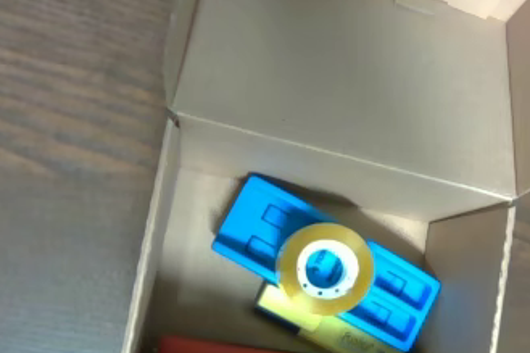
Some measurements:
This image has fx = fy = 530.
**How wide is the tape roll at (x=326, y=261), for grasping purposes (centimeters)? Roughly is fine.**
Best guess: 6 centimeters.

